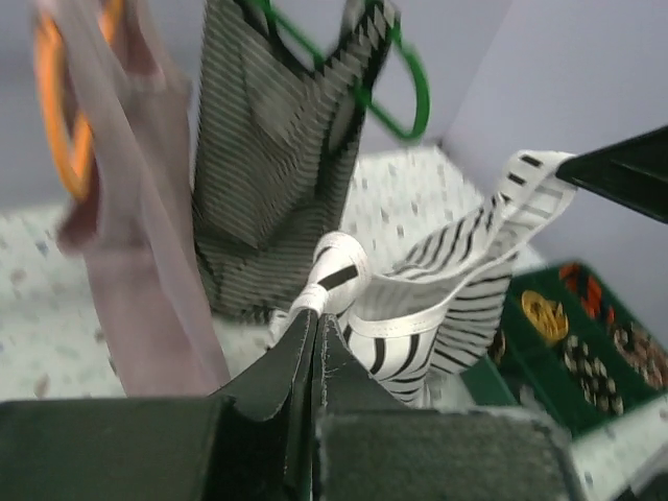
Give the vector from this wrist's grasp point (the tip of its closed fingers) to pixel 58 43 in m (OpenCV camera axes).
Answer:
(-0.129, -0.127, 0.047)

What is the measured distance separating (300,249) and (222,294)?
120 mm

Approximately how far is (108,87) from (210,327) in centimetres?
23.1

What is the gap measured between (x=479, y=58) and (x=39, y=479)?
1.003 m

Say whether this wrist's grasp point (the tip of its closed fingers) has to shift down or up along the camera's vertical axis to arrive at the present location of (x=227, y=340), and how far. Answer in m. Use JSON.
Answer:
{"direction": "down", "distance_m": 0.092}

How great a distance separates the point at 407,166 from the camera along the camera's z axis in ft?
2.949

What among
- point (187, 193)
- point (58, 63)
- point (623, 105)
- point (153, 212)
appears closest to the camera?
point (58, 63)

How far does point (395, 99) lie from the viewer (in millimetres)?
837

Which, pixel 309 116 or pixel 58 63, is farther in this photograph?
pixel 309 116

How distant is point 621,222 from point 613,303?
158mm

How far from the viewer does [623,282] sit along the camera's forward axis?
736 millimetres

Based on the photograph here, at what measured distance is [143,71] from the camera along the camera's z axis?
1.183 feet

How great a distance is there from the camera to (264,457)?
0.160ft

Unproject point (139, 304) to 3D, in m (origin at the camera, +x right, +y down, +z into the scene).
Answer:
(-0.269, 0.067, 0.540)

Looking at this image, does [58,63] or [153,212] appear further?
[153,212]

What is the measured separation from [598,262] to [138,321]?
31.28 inches

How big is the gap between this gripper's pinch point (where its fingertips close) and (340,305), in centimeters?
1.0

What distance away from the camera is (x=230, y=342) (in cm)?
54.2

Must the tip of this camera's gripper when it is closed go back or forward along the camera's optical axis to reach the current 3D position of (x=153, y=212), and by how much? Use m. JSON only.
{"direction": "forward", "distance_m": 0.160}

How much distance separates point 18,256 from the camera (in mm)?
550

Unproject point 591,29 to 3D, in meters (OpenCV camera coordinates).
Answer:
(0.432, -0.386, 0.693)

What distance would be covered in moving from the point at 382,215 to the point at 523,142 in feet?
1.148

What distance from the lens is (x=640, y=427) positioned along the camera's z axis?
609mm

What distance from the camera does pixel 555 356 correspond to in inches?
22.40

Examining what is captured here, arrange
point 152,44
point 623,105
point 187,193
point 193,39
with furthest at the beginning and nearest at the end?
1. point 623,105
2. point 193,39
3. point 187,193
4. point 152,44

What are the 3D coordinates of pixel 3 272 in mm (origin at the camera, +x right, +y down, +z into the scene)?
(-444, 25, 530)

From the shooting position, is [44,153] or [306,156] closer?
[306,156]
